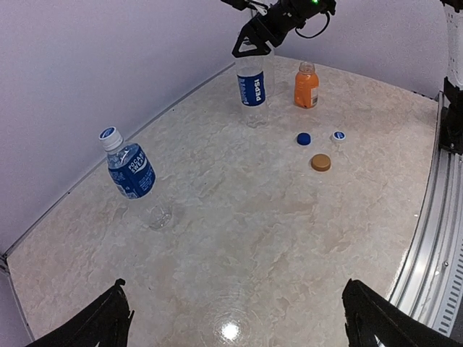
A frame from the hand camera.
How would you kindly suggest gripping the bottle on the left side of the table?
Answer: Gently around its body, keeping it upright.
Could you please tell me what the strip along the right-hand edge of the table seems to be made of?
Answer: It seems to be made of silvery metal.
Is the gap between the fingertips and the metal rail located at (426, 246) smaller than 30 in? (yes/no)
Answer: yes
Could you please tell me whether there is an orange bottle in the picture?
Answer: Yes, there is.
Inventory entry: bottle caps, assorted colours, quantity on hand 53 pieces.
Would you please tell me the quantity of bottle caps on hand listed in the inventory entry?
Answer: The entry lists 53 pieces on hand.
